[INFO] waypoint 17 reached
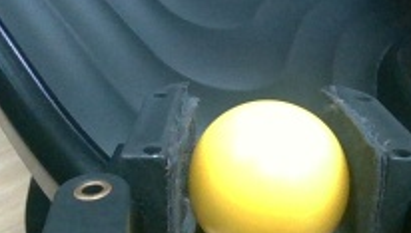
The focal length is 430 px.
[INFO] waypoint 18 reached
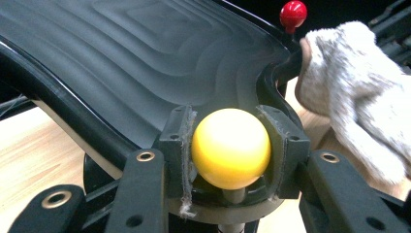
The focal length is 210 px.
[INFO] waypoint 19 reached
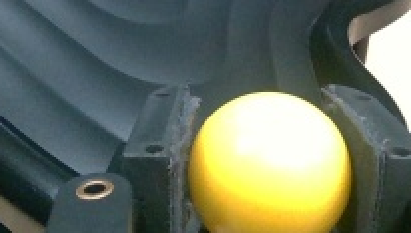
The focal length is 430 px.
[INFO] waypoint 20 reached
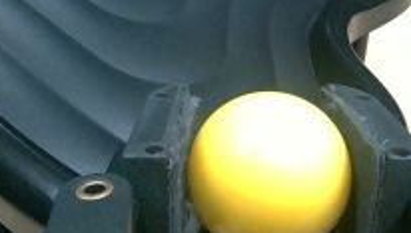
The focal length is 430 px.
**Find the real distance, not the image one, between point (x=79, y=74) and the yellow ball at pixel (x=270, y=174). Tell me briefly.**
0.105m or so.

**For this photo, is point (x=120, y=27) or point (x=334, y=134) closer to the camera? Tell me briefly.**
Point (x=334, y=134), by the look of it.

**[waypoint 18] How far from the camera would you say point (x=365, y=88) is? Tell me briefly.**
Somewhere near 0.165m.

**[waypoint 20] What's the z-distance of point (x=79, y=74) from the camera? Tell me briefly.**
Roughly 0.163m.

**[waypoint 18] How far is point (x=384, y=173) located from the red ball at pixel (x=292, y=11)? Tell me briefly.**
Just about 0.254m.

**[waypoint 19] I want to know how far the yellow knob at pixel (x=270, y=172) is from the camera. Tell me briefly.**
Depth: 0.079m.

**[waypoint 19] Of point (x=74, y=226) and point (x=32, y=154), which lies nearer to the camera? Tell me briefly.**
Going with point (x=74, y=226).

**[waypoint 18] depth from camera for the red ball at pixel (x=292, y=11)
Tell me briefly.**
Looks like 0.319m.

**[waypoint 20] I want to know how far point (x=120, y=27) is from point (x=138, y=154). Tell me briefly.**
It comes to 0.123m.

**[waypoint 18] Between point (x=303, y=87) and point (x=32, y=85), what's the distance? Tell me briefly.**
It's about 0.227m.

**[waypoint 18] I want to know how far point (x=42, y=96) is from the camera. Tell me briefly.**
About 0.115m.

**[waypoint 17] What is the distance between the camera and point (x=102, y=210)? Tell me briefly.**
That's 0.068m.

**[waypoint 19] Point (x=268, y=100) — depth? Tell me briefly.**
Roughly 0.091m from the viewpoint.

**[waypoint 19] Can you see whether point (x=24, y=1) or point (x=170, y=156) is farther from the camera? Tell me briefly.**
Farther: point (x=24, y=1)

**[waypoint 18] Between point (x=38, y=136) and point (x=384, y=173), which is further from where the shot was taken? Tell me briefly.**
Point (x=38, y=136) lies farther out.

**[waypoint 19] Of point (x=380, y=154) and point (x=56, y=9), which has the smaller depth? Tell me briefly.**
That's point (x=380, y=154).

